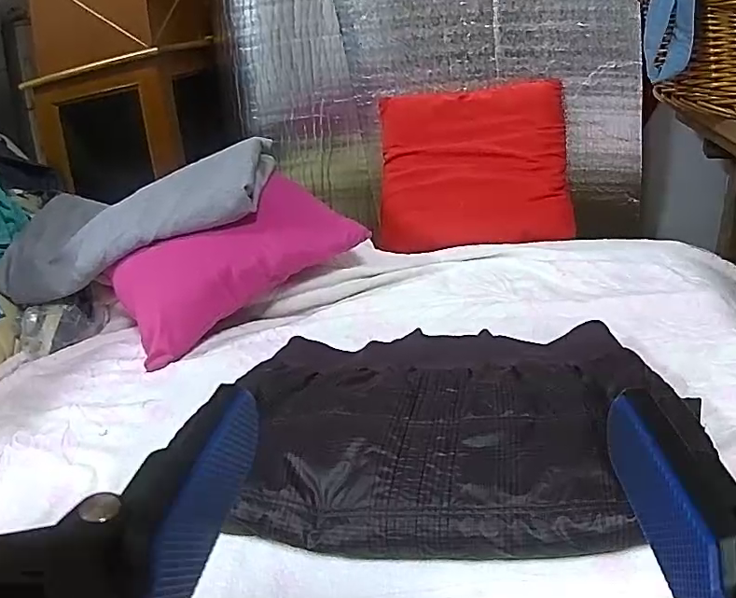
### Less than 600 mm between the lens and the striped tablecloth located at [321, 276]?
not in the image

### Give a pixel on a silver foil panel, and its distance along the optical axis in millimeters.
[437, 48], 1192 mm

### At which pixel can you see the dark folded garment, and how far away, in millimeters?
[437, 449], 497 mm

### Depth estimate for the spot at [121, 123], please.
1211 mm

